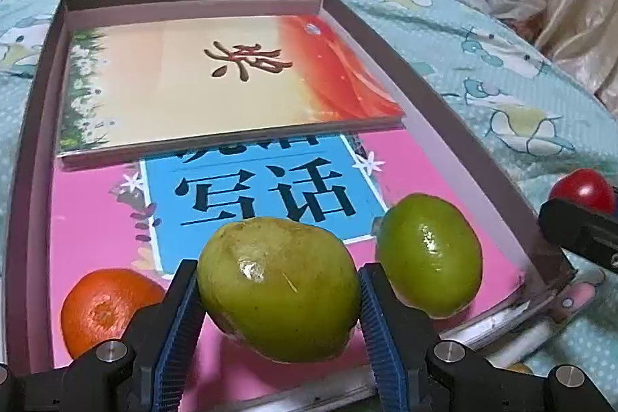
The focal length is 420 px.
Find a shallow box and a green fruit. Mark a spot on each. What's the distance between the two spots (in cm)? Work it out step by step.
Shallow box: at (26, 136), depth ≈ 16.6 cm
Green fruit: at (278, 288), depth ≈ 9.5 cm
Gap across the image ≈ 12.6 cm
Depth gap = 16.6 − 9.5 = 7.1 cm
Distance = √(gap across the image² + depth gap²) = √(12.6² + 7.1²) = 14.5 cm
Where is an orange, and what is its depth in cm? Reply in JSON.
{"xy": [102, 311], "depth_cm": 11.2}
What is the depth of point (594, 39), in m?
1.061
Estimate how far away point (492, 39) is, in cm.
38.7
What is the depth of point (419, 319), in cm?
8.9
